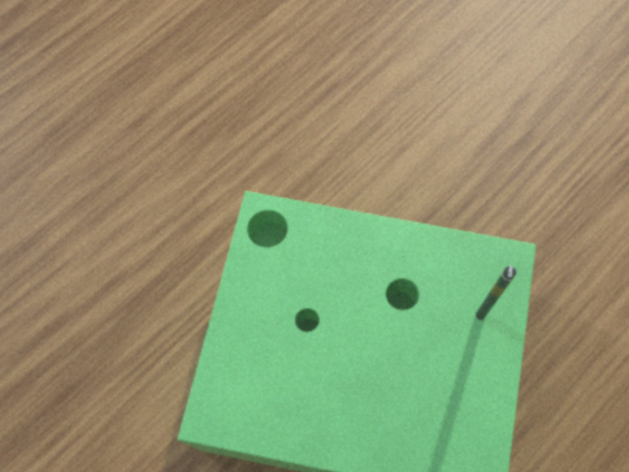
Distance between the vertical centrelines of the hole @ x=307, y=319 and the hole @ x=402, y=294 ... 0.04m
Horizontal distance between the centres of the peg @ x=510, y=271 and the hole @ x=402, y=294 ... 0.03m
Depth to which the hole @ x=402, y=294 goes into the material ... 0.02m
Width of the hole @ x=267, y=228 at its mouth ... 0.02m
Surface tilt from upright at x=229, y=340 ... 90 deg
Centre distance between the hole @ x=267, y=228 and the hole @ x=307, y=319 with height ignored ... 0.05m
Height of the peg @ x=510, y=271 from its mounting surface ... 0.05m
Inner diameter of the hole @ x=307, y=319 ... 0.01m
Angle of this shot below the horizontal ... 67 deg
